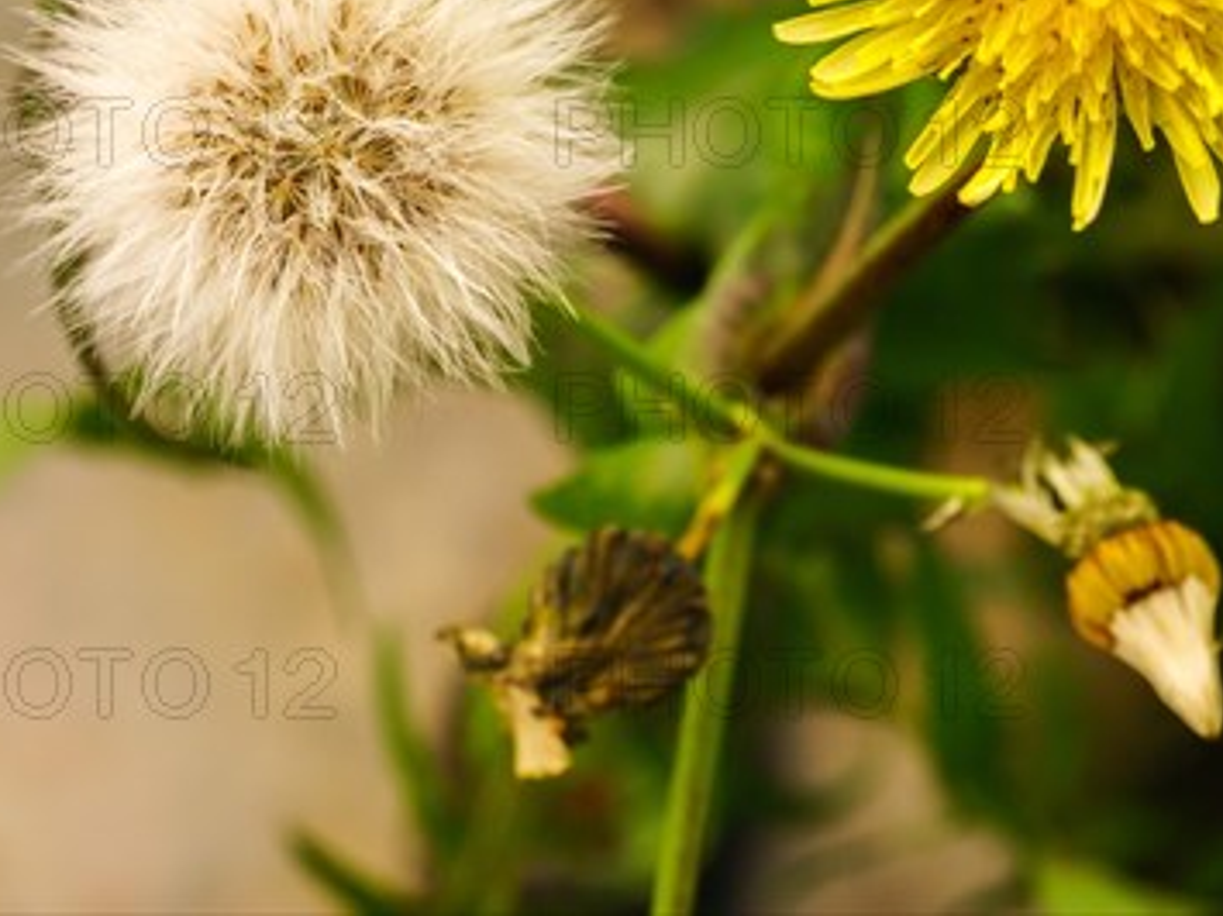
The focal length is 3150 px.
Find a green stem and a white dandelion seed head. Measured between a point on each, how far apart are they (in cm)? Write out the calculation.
Green stem: at (766, 428), depth ≈ 13.2 cm
White dandelion seed head: at (315, 136), depth ≈ 12.3 cm
Offset across the image ≈ 2.1 cm
Depth offset = 13.2 - 12.3 = 0.9 cm
Straight-line distance = sqrt(offset across the image^2 + depth offset^2) = sqrt(2.1^2 + 0.9^2) = 2.3 cm
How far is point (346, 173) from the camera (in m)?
0.123
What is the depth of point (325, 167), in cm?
12.3
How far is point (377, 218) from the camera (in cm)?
12.4
